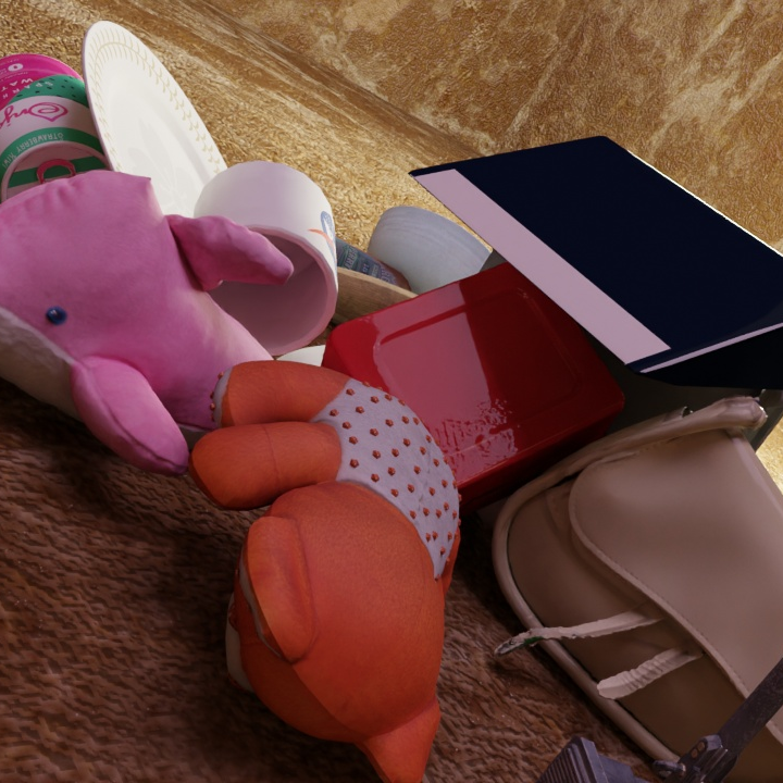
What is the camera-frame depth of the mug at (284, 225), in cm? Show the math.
Opposite edges: (271, 162), (271, 355)
Actual span across the view: about 12.3 cm
Span in pixels = 355 - 162 = 193 px
Focal length: about 1000 px
Distance = focal length * actual span / span in pixels = 1000 * 12.3 / 193 = 63.7 cm
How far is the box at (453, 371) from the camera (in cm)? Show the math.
Opposite edges: (322, 362), (622, 406)
Actual span across the view: about 19.0 cm
Span in pixels = sqrt((622 - 322)^2 + (406 - 362)^2) = 303 px
Distance = focal length * actual span / span in pixels = 1000 * 19.0 / 303 = 62.7 cm
